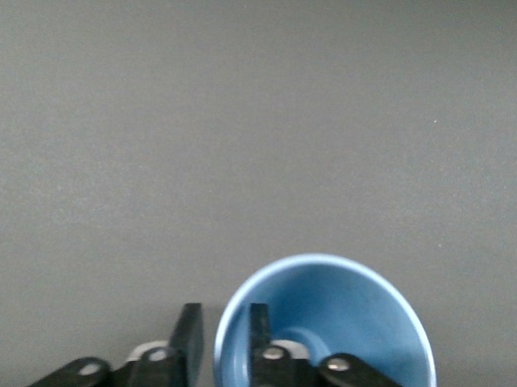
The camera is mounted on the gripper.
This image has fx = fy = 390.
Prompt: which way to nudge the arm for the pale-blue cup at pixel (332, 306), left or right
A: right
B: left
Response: A

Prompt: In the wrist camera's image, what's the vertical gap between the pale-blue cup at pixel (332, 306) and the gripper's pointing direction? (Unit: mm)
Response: up 3mm

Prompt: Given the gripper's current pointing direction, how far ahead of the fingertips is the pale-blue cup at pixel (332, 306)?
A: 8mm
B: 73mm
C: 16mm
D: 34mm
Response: D

